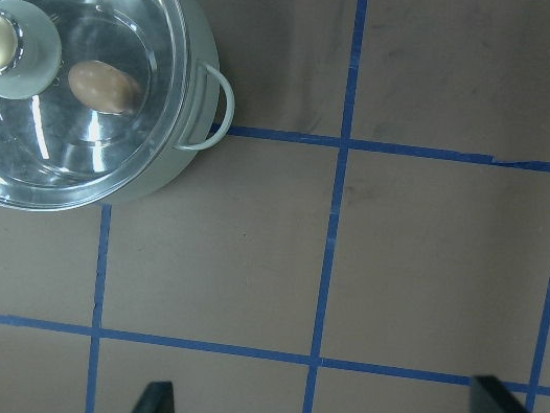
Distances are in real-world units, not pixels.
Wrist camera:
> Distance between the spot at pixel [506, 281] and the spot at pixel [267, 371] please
approx. 27.4 cm
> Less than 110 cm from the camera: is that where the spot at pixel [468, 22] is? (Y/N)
Y
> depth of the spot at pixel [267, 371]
approx. 53.2 cm
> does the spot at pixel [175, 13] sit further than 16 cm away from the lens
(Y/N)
Y
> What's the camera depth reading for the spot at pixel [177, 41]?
approx. 37.9 cm
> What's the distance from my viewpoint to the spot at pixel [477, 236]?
approx. 50.1 cm
